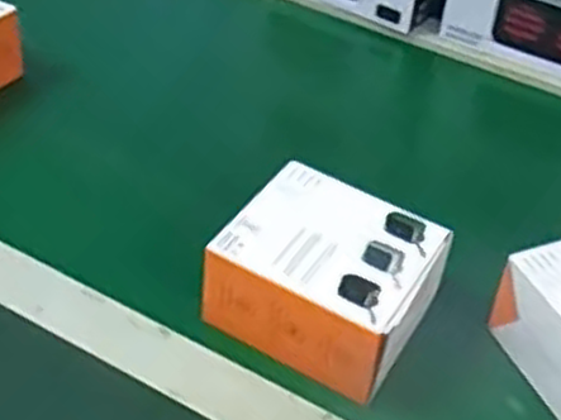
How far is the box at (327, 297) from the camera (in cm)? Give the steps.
Edge pixels: (223, 227), (417, 329)
Real span ≈ 13.1 cm
Apparent span = √((417 - 223)² + (329 - 227)²) = 219 px
Focal length ≈ 920 px
Depth = focal length × real span / apparent span = 920 × 13.1 / 219 = 55.0 cm
